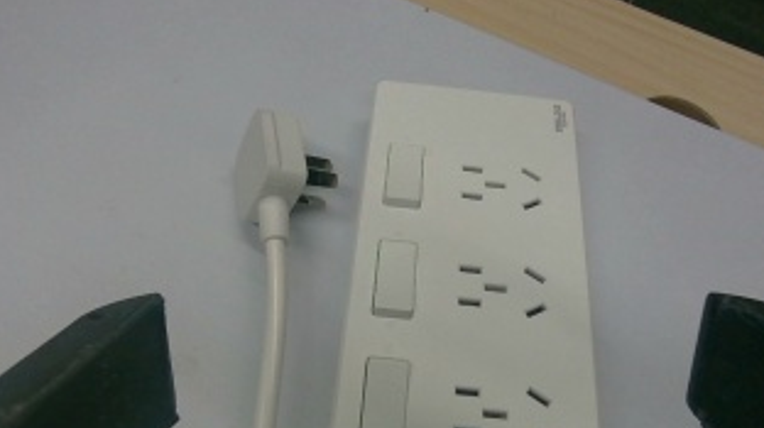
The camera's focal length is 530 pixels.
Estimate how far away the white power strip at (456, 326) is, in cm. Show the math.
Real size ≈ 8.3 cm
Edges: (346, 326), (591, 326)
Size in pixels = 591 - 346 = 245 px
Distance from the camera = focal length × real size / size in pixels = 530 × 8.3 / 245 = 18.0 cm
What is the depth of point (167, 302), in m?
0.20
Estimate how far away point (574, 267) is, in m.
0.19
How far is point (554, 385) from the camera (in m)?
0.17
